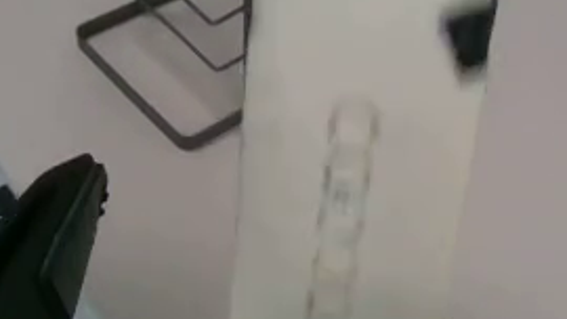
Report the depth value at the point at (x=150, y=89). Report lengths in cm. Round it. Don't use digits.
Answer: Forty centimetres
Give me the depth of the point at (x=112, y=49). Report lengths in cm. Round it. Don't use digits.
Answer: Forty-one centimetres
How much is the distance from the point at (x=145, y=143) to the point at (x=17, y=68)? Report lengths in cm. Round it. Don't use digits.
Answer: Nine centimetres
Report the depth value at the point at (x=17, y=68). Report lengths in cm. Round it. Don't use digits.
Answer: Forty centimetres
